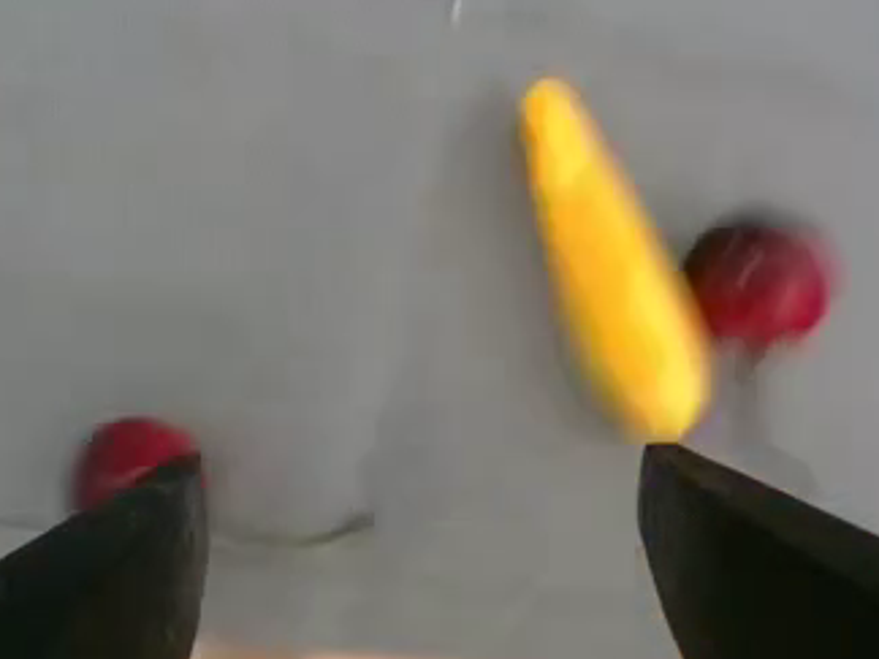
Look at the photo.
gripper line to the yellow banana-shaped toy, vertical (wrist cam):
0.8 cm up
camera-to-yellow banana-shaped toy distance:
14.9 cm
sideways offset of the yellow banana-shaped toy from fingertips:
3.9 cm to the right
